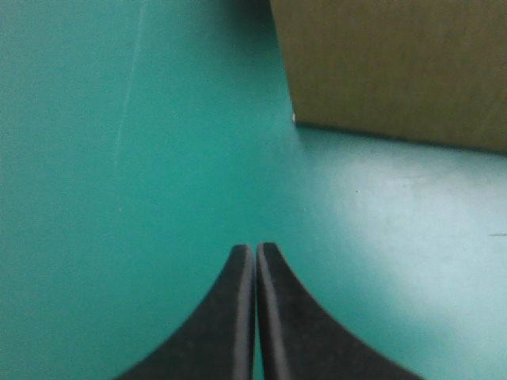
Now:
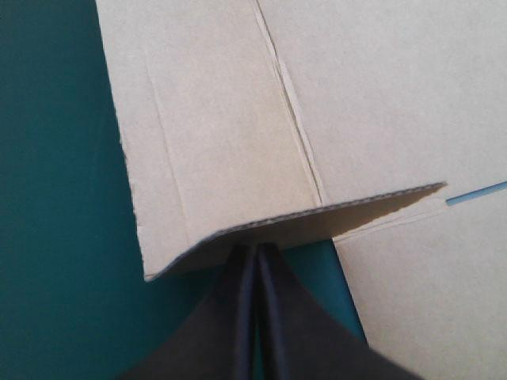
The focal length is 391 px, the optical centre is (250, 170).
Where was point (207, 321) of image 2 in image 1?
on the gripper
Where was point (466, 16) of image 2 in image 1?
out of view
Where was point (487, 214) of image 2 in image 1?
out of view
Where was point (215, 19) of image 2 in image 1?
out of view
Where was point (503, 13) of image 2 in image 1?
out of view
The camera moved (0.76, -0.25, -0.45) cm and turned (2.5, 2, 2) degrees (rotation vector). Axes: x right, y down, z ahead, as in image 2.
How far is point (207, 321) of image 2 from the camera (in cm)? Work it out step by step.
Match in image 1: it moves with the camera, so can't triangulate
Depth ≈ 7.7 cm
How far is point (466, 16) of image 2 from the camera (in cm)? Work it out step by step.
Match in image 1: out of view, so can't triangulate
Depth ≈ 21.7 cm
